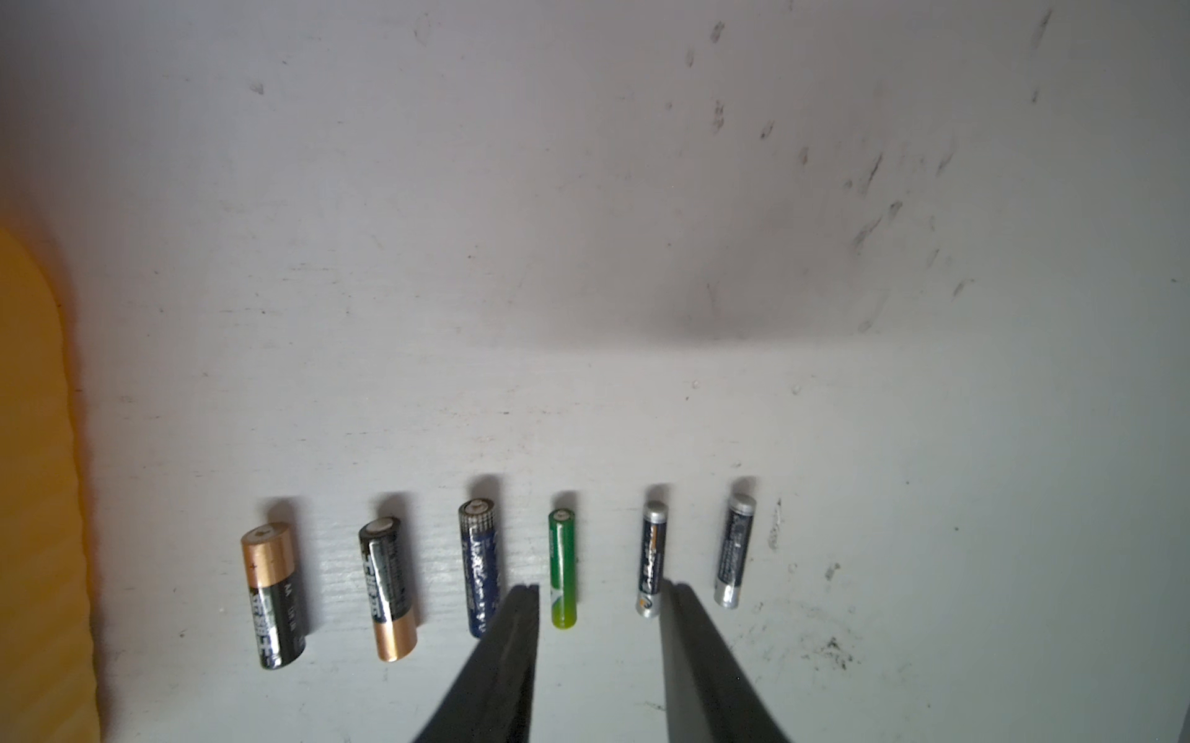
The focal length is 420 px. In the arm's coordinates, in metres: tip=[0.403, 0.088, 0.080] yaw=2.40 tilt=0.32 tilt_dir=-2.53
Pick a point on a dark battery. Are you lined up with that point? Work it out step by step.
Dark battery: pixel (741, 506)
Where the gripper would land: (584, 480)
Error right in the picture ~ 0.060 m
Error up in the picture ~ -0.009 m
Picture right, in the arm's axes = (cos(yaw), sin(yaw)) = (cos(2.40), sin(2.40)) = (-0.737, 0.675)
Picture up, in the arm's axes = (-sin(yaw), cos(yaw)) = (-0.675, -0.737)
Move = error right * picture right + error up * picture up = 0.060 * (-0.737, 0.675) + (-0.009) * (-0.675, -0.737) = (-0.038, 0.047) m
Target = tip + move = (0.403, 0.088) + (-0.038, 0.047) = (0.365, 0.135) m
Distance to move = sqrt((-0.038)**2 + 0.047**2) = 0.060 m
Lined up (within 0.02 m)? 0.060 >= 0.02, so no
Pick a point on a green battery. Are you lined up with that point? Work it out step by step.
Green battery: pixel (564, 599)
Where the gripper would land: (584, 480)
Error right in the picture ~ -0.008 m
Error up in the picture ~ -0.041 m
Picture right, in the arm's axes = (cos(yaw), sin(yaw)) = (cos(2.40), sin(2.40)) = (-0.737, 0.675)
Picture up, in the arm's axes = (-sin(yaw), cos(yaw)) = (-0.675, -0.737)
Move = error right * picture right + error up * picture up = -0.008 * (-0.737, 0.675) + (-0.041) * (-0.675, -0.737) = (0.034, 0.025) m
Target = tip + move = (0.403, 0.088) + (0.034, 0.025) = (0.437, 0.113) m
Distance to move = sqrt(0.034**2 + 0.025**2) = 0.042 m
Lined up (within 0.02 m)? 0.042 >= 0.02, so no
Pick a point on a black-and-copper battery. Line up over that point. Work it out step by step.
Black-and-copper battery: pixel (270, 563)
Where the gripper would land: (584, 480)
Error right in the picture ~ -0.111 m
Error up in the picture ~ -0.022 m
Picture right, in the arm's axes = (cos(yaw), sin(yaw)) = (cos(2.40), sin(2.40)) = (-0.737, 0.675)
Picture up, in the arm's axes = (-sin(yaw), cos(yaw)) = (-0.675, -0.737)
Move = error right * picture right + error up * picture up = -0.111 * (-0.737, 0.675) + (-0.022) * (-0.675, -0.737) = (0.097, -0.059) m
Target = tip + move = (0.403, 0.088) + (0.097, -0.059) = (0.500, 0.029) m
Distance to move = sqrt(0.097**2 + (-0.059)**2) = 0.114 m
Lined up before the move (within 0.02 m)? 0.114 >= 0.02, so no
